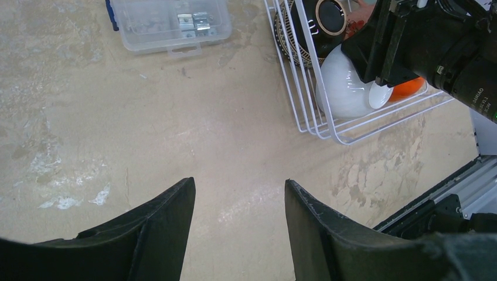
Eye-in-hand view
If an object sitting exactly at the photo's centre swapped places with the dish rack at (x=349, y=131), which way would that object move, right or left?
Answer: right
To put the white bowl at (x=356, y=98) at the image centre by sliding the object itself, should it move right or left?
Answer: left
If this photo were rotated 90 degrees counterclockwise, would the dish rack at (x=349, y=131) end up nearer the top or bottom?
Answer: top
